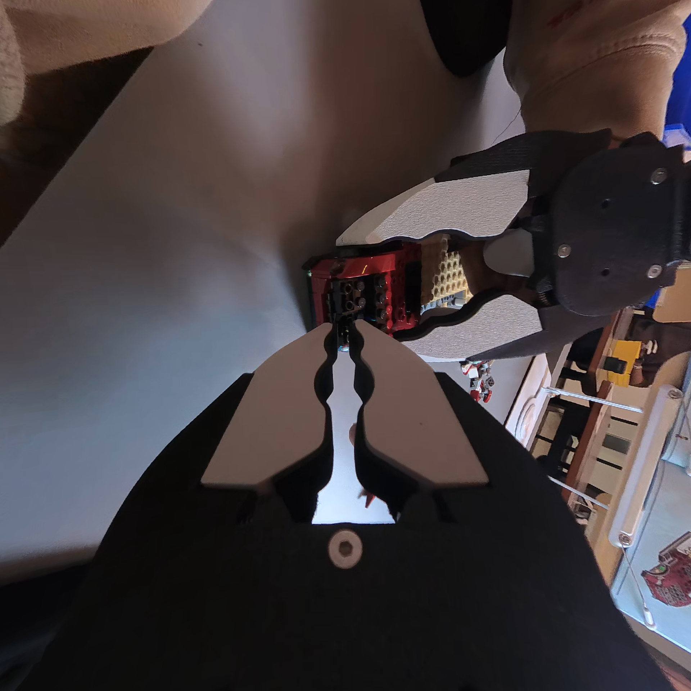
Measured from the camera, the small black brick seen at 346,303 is 13.9 cm away.
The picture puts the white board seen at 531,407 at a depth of 49.7 cm.
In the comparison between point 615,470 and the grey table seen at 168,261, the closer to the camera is the grey table seen at 168,261.
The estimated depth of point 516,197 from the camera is 13.3 cm.
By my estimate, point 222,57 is 11.3 cm from the camera.
